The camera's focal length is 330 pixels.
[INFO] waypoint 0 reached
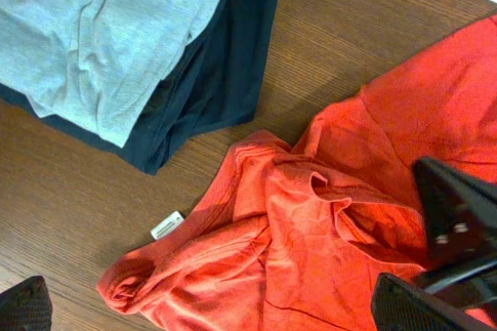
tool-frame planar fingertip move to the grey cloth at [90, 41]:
Left 8.8 centimetres and up 5.4 centimetres.
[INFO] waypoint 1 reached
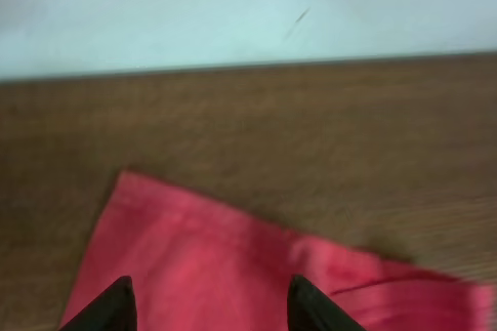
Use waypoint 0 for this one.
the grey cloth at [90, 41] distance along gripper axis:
18.4 centimetres.
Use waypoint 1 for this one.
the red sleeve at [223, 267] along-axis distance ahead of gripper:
4.5 centimetres.
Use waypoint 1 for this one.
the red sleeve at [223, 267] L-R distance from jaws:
Right 0.5 centimetres.
